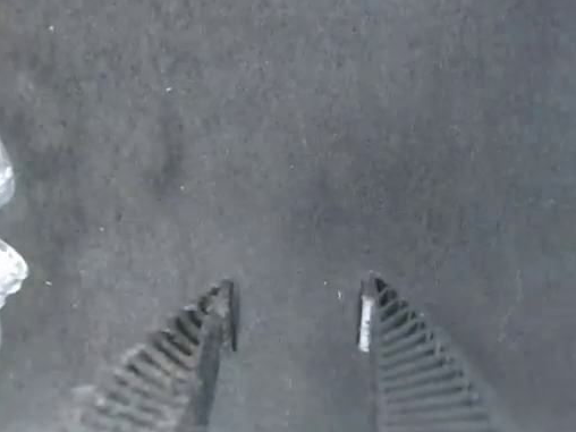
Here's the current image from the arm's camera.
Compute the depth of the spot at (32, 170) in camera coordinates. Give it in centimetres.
The spot at (32, 170) sits about 16.1 centimetres away.
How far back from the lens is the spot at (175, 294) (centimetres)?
Estimated at 17.0 centimetres.
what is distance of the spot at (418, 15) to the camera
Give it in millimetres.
That's 172 millimetres.
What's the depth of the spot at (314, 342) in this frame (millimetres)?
It's about 177 millimetres away.
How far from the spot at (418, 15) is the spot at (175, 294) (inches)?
Close to 4.8 inches.
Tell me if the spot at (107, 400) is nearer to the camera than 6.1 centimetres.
no
